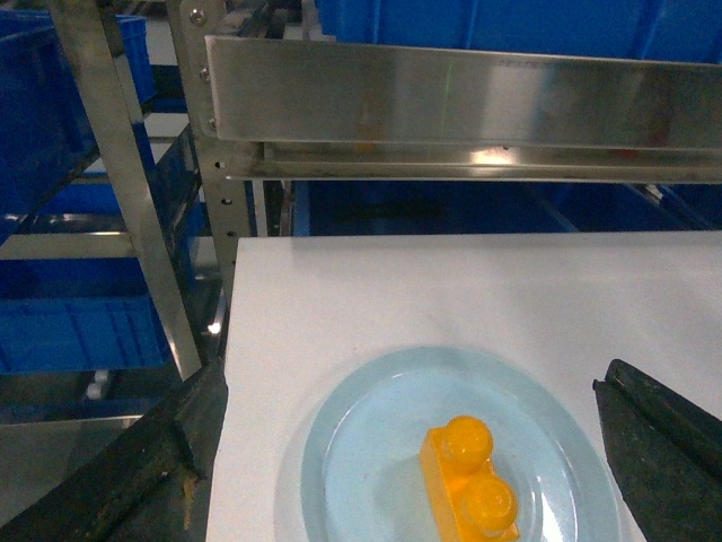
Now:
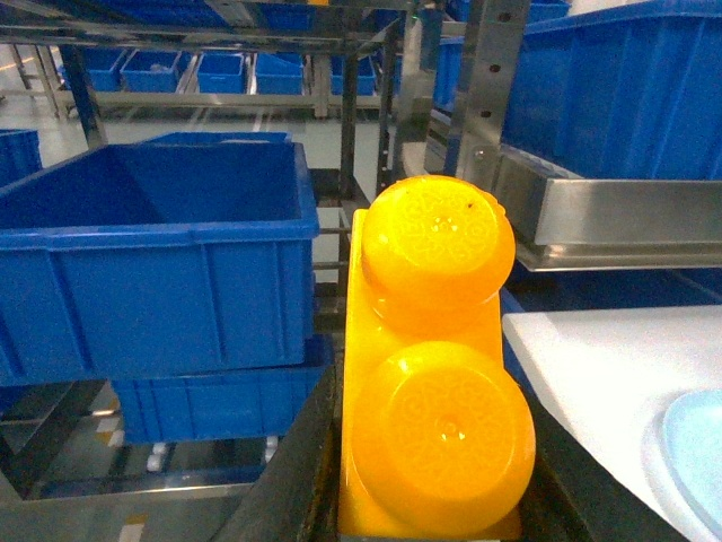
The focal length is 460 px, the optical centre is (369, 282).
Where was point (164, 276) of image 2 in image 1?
out of view
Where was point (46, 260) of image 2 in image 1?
out of view
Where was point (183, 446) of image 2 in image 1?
[7, 379]
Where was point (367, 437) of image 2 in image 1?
moved
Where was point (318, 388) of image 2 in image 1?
on the gripper
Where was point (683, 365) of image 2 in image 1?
[458, 310]
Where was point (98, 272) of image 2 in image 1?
out of view
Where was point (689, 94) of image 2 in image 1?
out of view
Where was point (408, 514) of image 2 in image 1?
out of view
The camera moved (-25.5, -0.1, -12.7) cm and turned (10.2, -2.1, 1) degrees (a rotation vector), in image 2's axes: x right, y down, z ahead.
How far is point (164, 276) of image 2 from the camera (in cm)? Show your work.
Match in image 1: out of view, so can't triangulate
Estimated depth: about 41.7 cm
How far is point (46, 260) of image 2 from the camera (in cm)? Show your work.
Match in image 1: out of view, so can't triangulate
Estimated depth: about 38.6 cm
